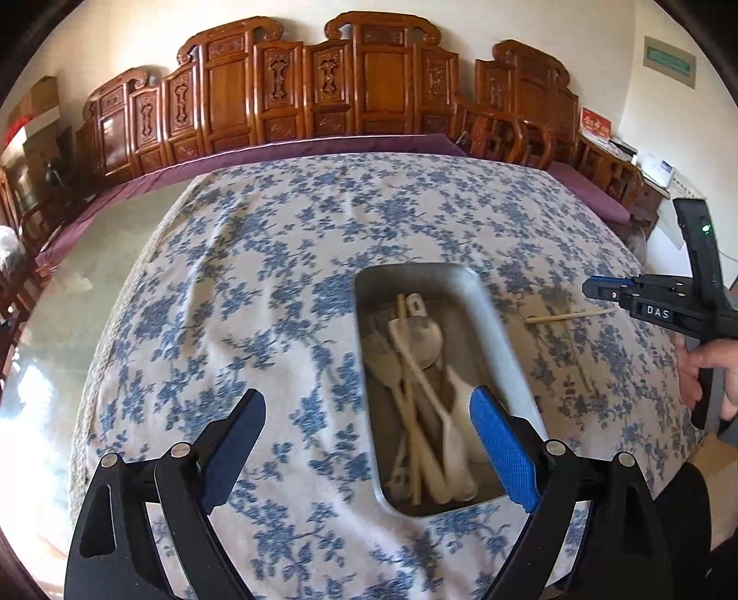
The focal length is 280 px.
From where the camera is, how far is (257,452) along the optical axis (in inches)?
7.79

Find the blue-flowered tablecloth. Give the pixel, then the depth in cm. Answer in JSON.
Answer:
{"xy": [258, 296], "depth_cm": 30.4}

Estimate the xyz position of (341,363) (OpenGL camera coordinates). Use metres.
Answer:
(-0.025, -0.045, -0.254)

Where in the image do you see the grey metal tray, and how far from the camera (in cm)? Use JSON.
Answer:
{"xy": [496, 339], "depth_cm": 22.7}

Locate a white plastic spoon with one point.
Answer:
(464, 408)

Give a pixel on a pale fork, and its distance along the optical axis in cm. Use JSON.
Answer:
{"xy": [383, 365], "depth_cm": 24.0}

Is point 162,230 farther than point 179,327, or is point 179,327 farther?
point 162,230

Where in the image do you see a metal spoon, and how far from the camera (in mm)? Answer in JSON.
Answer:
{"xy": [430, 338], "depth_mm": 252}

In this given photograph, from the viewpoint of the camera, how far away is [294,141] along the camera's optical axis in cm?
102.7

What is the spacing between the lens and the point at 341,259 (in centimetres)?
34.8

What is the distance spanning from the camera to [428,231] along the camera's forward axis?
390mm

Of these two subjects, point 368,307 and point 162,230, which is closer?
point 368,307

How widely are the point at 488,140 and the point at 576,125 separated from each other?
92.0 centimetres

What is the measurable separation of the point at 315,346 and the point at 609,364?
1.146 feet

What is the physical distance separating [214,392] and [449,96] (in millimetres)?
1431

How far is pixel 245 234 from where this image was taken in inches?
15.10

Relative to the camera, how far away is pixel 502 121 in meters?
0.72

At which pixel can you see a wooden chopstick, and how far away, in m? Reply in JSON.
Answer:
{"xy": [410, 399], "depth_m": 0.218}

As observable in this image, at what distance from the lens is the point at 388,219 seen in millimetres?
411

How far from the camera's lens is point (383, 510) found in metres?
0.17

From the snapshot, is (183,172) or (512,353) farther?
(183,172)

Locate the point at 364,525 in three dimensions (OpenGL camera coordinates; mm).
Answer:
(-3, -154, -165)

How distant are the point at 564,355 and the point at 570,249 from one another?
0.813ft
